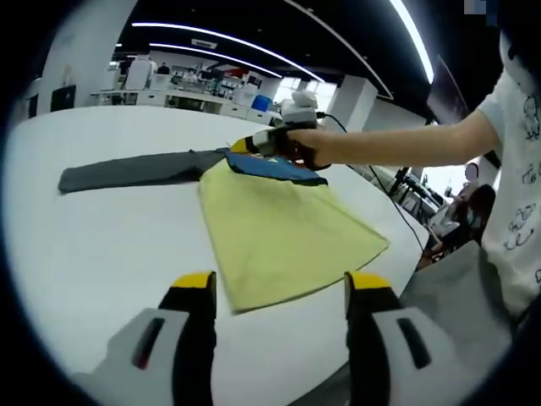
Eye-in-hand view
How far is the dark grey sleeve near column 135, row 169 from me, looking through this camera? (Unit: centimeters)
Roughly 25 cm
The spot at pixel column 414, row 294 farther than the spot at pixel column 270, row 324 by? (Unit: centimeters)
Roughly 9 cm
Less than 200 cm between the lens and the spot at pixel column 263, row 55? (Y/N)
N
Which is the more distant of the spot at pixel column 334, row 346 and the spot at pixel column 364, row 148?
The spot at pixel column 364, row 148
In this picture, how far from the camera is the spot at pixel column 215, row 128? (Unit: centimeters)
Roughly 66 cm
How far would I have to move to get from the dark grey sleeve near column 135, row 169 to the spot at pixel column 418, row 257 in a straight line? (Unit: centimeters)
Roughly 70 cm
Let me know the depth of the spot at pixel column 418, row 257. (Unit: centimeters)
Roughly 36 cm
